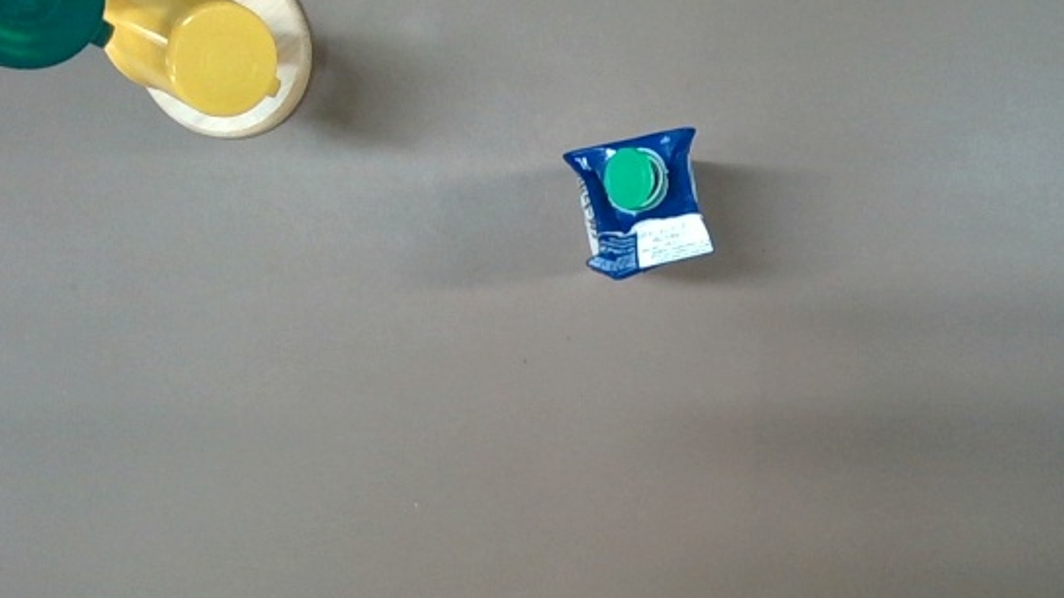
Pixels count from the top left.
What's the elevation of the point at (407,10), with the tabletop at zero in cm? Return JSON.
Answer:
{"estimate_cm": 0.0}
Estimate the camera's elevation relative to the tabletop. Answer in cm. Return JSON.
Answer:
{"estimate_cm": 56.8}
